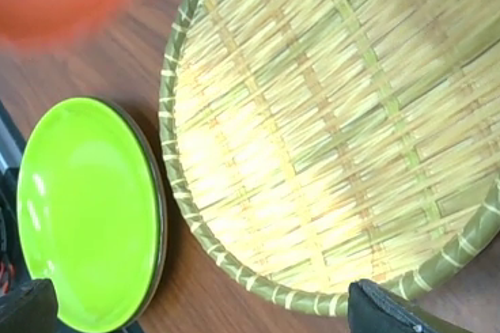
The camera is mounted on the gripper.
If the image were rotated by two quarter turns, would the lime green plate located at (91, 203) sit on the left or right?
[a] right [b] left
[a]

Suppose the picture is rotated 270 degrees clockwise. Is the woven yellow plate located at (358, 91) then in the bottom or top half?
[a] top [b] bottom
[a]

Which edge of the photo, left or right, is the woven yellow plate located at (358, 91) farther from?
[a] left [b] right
[a]

